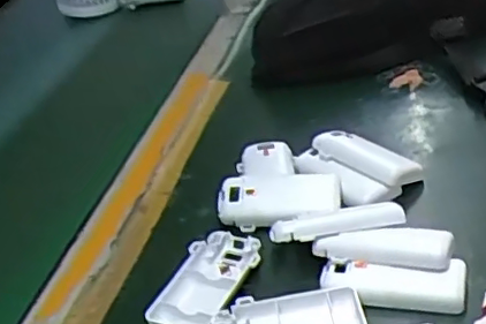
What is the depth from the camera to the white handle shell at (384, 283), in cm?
45.4
